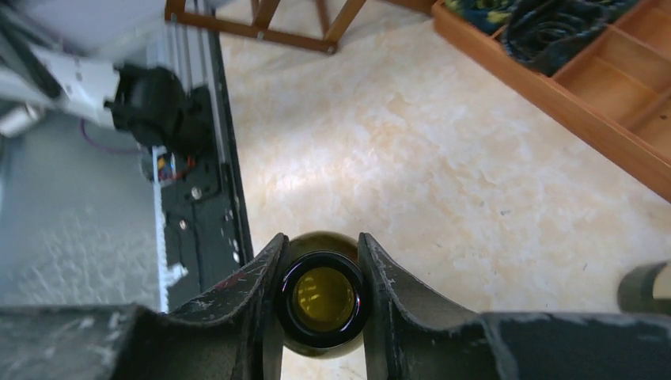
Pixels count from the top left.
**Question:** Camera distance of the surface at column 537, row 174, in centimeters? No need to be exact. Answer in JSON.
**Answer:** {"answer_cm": 38}

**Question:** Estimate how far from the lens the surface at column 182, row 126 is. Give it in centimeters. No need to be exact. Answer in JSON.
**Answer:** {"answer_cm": 47}

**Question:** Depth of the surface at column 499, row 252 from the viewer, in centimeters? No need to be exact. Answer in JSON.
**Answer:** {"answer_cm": 37}

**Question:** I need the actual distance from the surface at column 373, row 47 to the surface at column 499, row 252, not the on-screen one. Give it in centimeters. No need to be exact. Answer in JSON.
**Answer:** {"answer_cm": 33}

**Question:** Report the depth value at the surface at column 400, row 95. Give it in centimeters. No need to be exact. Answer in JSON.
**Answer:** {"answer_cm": 46}

